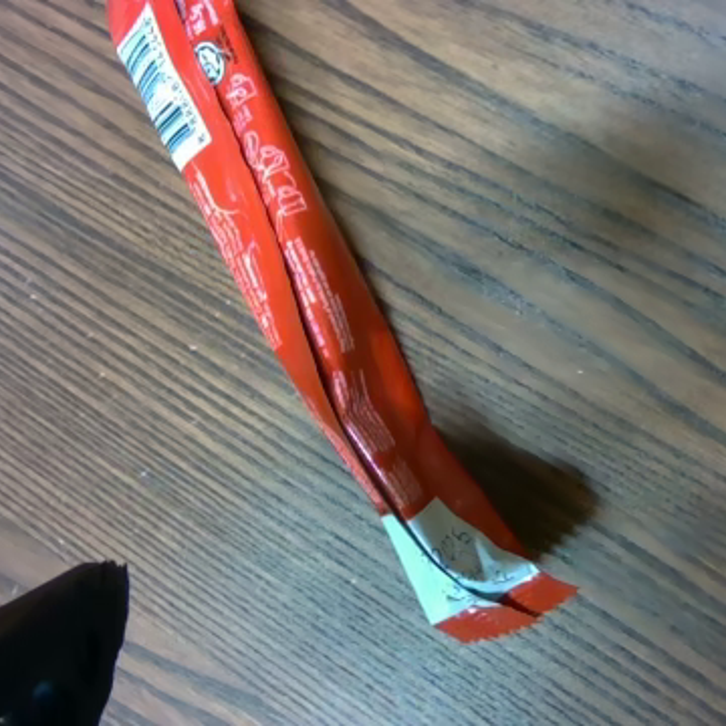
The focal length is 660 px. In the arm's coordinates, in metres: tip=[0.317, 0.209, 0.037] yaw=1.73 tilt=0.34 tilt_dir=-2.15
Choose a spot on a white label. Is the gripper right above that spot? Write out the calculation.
White label: pixel (462, 571)
Spot straight below the gripper: (482, 514)
Error right in the picture ≈ -0.002 m
Error up in the picture ≈ -0.009 m
Picture right, in the arm's axes = (cos(yaw), sin(yaw)) = (cos(1.73), sin(1.73)) = (-0.159, 0.987)
Picture up, in the arm's axes = (-sin(yaw), cos(yaw)) = (-0.987, -0.159)
Move = error right × picture right + error up × picture up = -0.002 × (-0.159, 0.987) + (-0.009) × (-0.987, -0.159) = (0.009, -0.001) m
New position = tip + move = (0.317, 0.209) + (0.009, -0.001) = (0.326, 0.208) m
Length of the move = √(0.009² + (-0.001)²) = 0.009 m
Lined up (within 0.02 m)? 0.009 < 0.02, so yes
